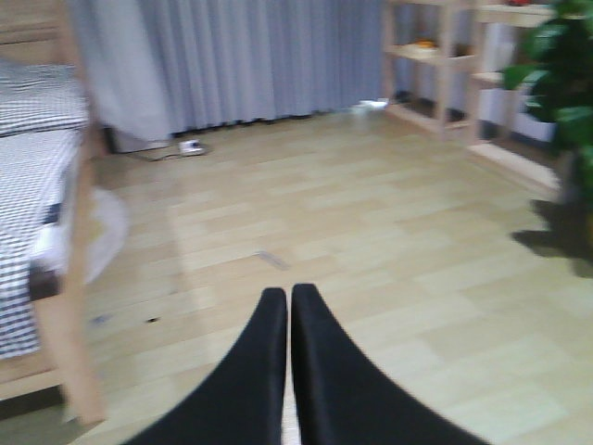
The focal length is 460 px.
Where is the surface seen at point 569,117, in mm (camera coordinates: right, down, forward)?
(888, -273, 1465)

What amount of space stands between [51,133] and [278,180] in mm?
1120

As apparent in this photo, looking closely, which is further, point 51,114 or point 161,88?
point 161,88

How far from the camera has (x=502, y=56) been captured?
253.8 cm

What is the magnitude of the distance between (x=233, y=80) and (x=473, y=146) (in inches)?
64.61

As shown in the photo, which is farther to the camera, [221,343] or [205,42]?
[205,42]

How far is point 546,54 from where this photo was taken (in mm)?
1620

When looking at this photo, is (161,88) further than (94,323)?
Yes

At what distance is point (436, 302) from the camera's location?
1.54 m

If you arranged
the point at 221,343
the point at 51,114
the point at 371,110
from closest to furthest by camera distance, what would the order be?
the point at 221,343 → the point at 51,114 → the point at 371,110

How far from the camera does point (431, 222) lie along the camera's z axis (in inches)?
79.30

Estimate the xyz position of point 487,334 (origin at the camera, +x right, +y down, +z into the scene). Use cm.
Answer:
(60.6, 39.4, 140.5)

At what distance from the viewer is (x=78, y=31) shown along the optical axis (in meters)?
2.70

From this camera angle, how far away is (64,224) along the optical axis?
1.21m

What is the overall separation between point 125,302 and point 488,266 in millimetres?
1319

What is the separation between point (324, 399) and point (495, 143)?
2.84 m

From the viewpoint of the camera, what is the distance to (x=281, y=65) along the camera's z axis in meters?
3.27

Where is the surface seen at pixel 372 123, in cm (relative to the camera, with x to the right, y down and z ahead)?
(61.5, -57.2, 329.9)

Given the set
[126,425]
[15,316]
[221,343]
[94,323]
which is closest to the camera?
[15,316]

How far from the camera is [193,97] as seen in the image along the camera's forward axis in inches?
124.10

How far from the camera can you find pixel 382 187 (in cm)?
235.2

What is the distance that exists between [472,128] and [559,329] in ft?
4.88

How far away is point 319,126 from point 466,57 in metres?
1.06
